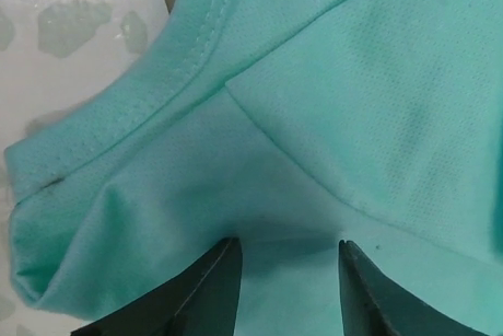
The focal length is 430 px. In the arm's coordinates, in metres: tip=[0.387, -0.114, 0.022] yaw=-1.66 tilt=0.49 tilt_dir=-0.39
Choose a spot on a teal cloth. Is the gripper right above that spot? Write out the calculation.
Teal cloth: pixel (394, 108)
Spot straight below the gripper: (286, 238)
Offset right in the picture ~ 0.037 m
Offset up in the picture ~ 0.046 m
Picture right, in the arm's axes = (cos(yaw), sin(yaw)) = (cos(-1.66), sin(-1.66)) = (-0.089, -0.996)
Picture up, in the arm's axes = (-sin(yaw), cos(yaw)) = (0.996, -0.089)
Move = offset right * picture right + offset up * picture up = 0.037 * (-0.089, -0.996) + 0.046 * (0.996, -0.089) = (0.043, -0.041) m
Target = tip + move = (0.387, -0.114) + (0.043, -0.041) = (0.430, -0.155) m
Distance to move = sqrt(0.043**2 + (-0.041)**2) = 0.059 m
Lined up (within 0.02 m)? 0.059 >= 0.02, so no
